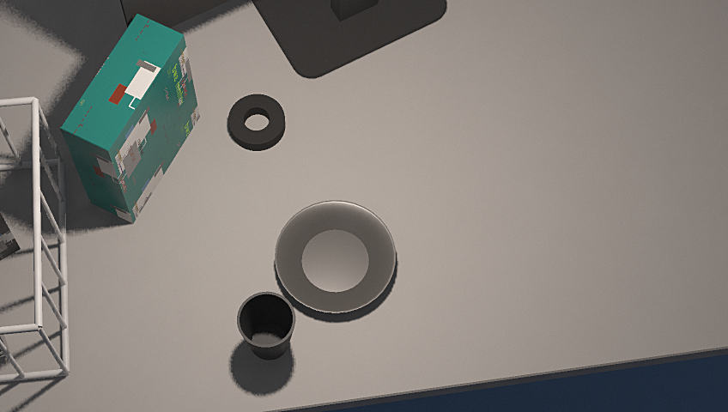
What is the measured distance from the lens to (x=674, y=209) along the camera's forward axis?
5.447ft

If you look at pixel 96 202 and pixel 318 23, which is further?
pixel 318 23

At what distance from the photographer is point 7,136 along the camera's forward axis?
5.196ft

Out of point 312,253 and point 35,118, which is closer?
point 35,118

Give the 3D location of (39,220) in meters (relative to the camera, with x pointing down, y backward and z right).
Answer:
(0.015, -1.458, -0.347)

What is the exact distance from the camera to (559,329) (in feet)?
5.234

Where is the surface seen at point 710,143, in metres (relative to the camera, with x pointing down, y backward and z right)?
(-0.077, -1.697, 0.431)

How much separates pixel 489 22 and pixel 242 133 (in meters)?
0.356

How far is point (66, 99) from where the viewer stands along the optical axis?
1705 mm

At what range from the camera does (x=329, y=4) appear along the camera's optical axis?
175.6 cm

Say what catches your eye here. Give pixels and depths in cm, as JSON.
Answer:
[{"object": "plate", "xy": [335, 256], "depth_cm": 162.3}]

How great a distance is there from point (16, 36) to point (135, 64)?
12.33 inches

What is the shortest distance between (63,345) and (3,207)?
0.648 ft

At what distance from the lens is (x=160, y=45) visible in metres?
1.510

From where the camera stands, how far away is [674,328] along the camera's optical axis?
1.598 metres

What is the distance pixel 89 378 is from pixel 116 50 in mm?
376

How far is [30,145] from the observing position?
1.678 meters

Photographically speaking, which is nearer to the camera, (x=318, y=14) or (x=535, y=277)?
(x=535, y=277)
